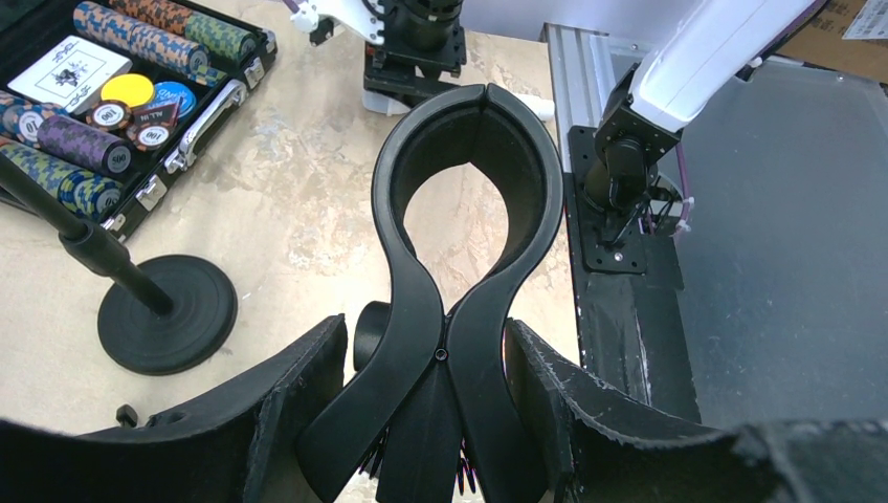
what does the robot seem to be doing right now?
holding a black clamp-like tool

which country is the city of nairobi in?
kenya

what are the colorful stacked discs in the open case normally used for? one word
gambling

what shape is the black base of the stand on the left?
round and flat

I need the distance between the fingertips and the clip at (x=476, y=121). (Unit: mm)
67mm

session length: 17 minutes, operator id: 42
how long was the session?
the session was 17 minutes long.

